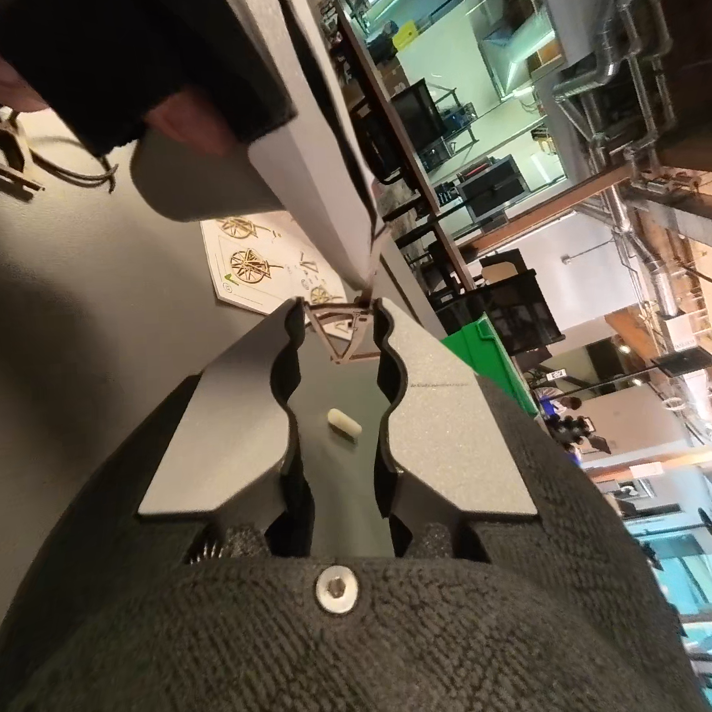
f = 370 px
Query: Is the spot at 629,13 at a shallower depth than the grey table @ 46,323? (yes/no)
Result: no
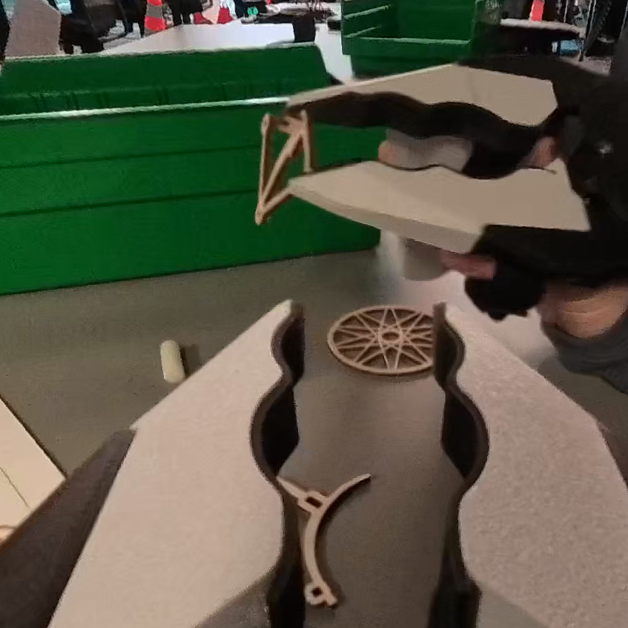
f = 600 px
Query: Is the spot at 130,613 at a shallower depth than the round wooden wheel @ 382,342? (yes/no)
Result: yes
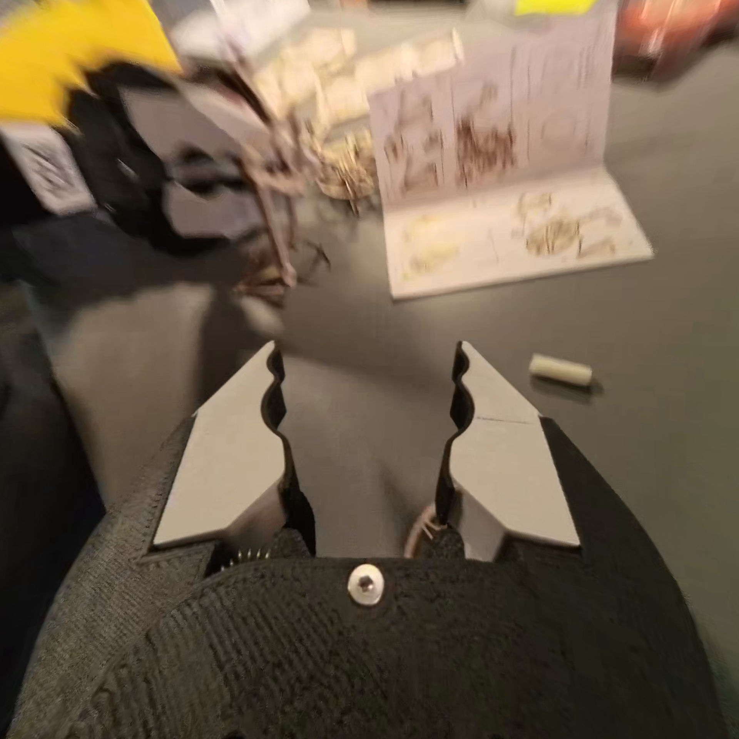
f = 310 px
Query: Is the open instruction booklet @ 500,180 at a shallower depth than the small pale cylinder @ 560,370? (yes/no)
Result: no
